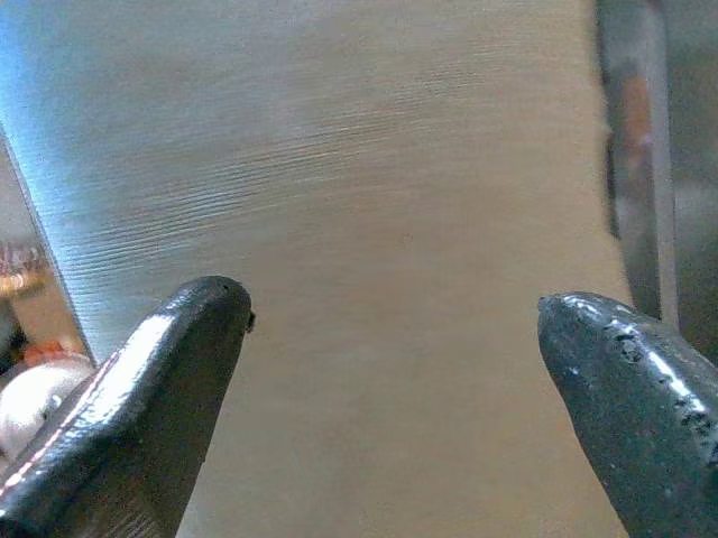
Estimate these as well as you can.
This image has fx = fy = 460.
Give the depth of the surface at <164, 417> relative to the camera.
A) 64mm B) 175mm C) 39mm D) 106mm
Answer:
A)
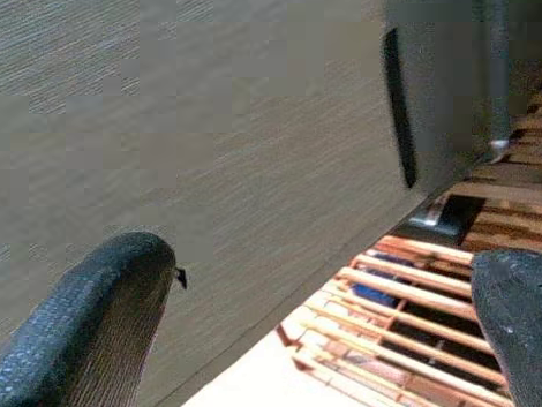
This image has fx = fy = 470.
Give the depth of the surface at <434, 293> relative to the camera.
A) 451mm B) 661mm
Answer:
B)
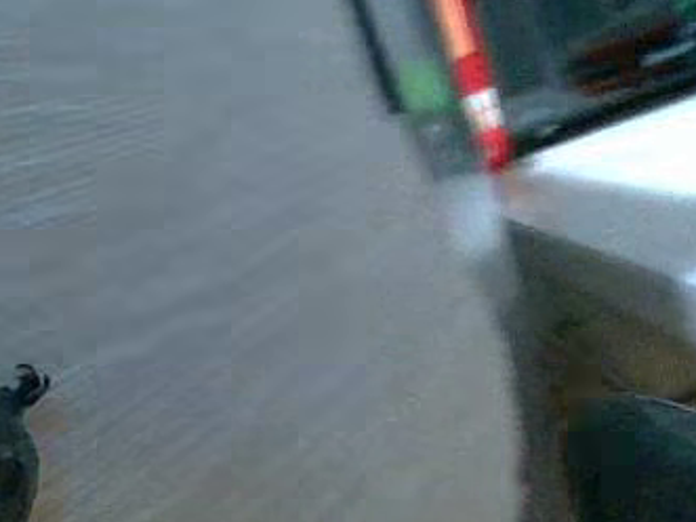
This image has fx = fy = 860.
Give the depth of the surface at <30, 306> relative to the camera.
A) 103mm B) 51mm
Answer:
A)
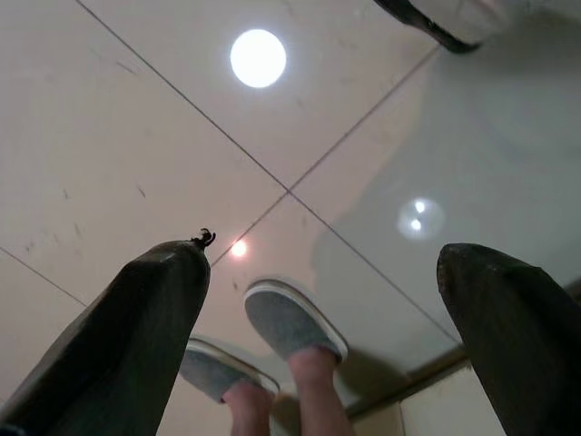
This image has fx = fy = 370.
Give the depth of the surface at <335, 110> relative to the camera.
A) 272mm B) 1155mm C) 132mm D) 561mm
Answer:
D)
